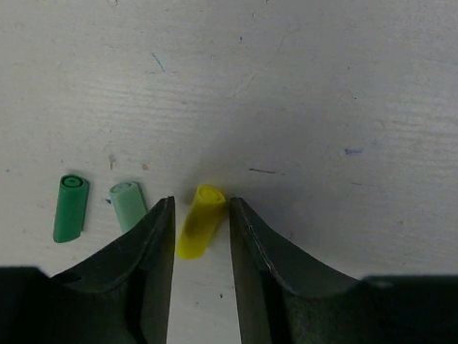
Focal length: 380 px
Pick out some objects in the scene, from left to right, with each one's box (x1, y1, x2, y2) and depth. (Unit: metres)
- dark green marker cap: [53, 174, 90, 243], 0.164 m
- light green marker cap: [109, 181, 147, 233], 0.159 m

